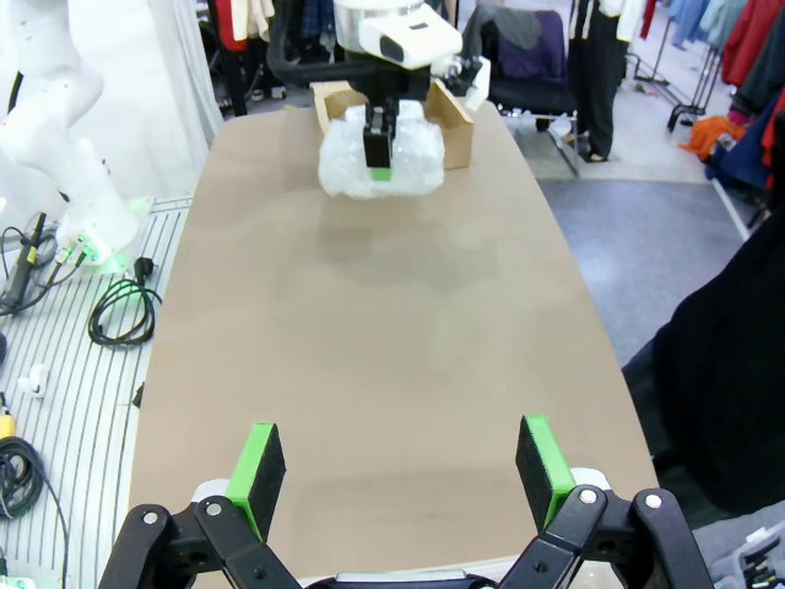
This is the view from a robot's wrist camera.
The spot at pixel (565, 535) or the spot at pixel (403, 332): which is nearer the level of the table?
the spot at pixel (403, 332)

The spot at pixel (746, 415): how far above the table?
2.2 centimetres

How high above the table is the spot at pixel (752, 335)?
9.4 centimetres

